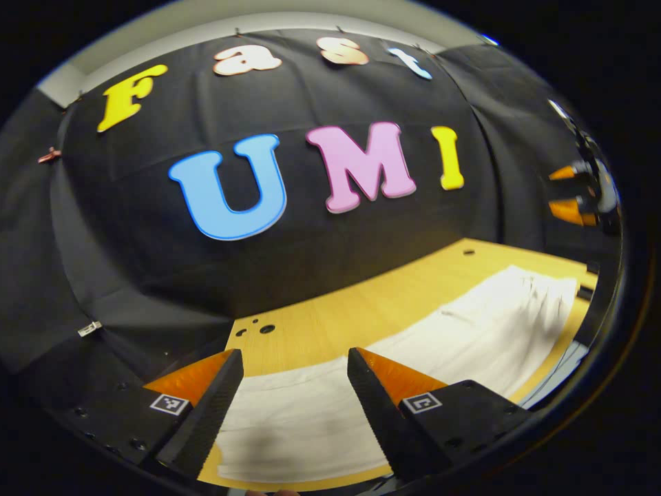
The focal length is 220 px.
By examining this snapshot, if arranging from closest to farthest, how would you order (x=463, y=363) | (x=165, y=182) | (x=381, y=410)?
(x=381, y=410) → (x=463, y=363) → (x=165, y=182)

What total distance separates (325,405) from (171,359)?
0.603 meters

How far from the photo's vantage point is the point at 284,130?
1.719 feet

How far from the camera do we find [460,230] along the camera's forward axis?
84.5 centimetres

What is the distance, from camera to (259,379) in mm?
428

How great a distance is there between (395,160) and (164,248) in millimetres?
776

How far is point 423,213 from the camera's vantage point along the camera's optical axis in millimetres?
750

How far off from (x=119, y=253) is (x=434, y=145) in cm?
114.5

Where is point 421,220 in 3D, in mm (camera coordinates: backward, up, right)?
(-762, 113, 337)

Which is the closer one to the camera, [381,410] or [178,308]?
[381,410]

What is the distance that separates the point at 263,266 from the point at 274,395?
0.431 m

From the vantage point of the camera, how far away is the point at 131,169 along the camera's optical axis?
0.395m

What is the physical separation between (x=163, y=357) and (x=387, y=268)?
91.2 centimetres

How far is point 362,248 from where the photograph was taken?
74.3 cm

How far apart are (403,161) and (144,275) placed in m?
0.938

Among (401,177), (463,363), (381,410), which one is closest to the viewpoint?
(381,410)

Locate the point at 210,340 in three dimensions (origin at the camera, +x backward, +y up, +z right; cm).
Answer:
(-67.2, -40.1, -44.0)

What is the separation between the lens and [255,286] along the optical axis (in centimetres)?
67.5

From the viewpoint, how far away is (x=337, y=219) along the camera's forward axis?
0.675 meters

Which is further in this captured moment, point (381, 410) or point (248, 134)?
point (248, 134)

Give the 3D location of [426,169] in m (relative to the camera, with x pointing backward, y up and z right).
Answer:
(-0.682, 0.307, 0.348)

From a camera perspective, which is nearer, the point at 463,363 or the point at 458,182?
the point at 463,363

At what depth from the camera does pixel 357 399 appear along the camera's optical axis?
32.6 cm
